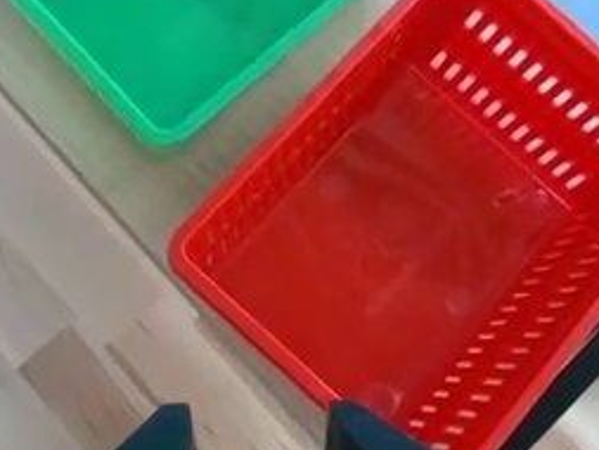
depth to the spot at (382, 164): 320 millimeters.
direct distance the red basket at (441, 230)–the spot at (491, 221): 21 millimeters.
sensor-to-spot at (491, 221) distance: 323 millimeters.
nearest to cam (the spot at (107, 285)|the red basket at (441, 230)): The red basket at (441, 230).
